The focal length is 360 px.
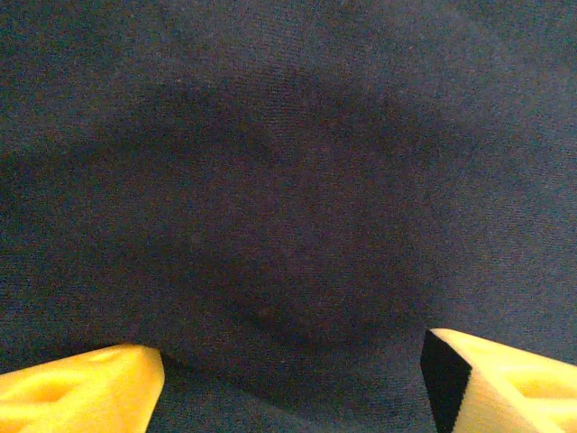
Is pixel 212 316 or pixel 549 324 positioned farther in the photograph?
pixel 549 324

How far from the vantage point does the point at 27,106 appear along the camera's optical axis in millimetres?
81

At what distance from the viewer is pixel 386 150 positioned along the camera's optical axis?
0.10 m

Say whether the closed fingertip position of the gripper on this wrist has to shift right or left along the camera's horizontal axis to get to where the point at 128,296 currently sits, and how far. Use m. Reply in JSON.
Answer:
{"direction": "left", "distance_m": 0.040}

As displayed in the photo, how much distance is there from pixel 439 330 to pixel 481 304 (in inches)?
1.05

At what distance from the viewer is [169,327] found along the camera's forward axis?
8.8cm

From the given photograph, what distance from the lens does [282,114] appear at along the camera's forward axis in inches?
3.53

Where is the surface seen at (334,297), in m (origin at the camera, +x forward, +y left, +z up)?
(0.096, -0.014, -0.022)

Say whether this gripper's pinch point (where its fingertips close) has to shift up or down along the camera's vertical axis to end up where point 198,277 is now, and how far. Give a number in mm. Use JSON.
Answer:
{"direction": "up", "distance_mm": 19}

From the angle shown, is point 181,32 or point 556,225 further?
point 556,225

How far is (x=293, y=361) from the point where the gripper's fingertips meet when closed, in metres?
0.006

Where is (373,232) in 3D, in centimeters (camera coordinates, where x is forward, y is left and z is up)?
(9.8, -2.5, -0.4)

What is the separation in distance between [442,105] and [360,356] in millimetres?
74

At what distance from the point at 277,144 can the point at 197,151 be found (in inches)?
0.78

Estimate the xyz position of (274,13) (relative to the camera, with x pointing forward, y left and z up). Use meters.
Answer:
(0.087, 0.002, 0.050)

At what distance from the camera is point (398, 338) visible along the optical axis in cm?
10.3

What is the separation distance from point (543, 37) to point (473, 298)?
0.08 meters

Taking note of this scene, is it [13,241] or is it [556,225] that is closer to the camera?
[13,241]

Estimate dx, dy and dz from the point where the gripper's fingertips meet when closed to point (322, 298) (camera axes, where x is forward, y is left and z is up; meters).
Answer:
(0.002, -0.009, 0.013)

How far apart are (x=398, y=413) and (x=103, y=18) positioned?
13.1 centimetres

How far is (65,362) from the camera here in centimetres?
7.6

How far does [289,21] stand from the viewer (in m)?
0.09

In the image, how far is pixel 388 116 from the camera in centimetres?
9.5

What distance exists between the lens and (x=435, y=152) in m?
0.10

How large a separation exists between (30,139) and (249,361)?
0.249ft
